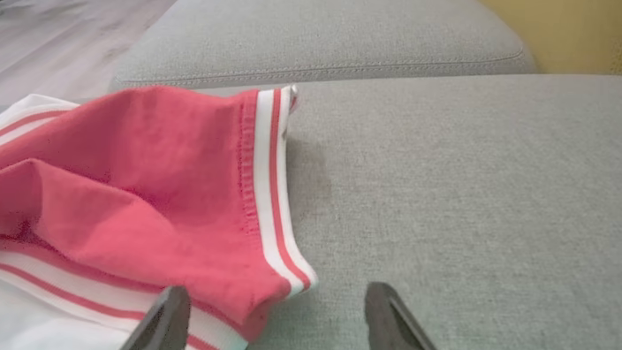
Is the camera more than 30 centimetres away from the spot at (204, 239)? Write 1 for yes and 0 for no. 0
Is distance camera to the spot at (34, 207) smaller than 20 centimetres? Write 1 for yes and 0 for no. 1
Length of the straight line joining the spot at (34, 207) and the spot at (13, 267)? 2.4 centimetres
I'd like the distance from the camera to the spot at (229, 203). 19.3 centimetres
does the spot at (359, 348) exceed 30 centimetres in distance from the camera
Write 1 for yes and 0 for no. 0
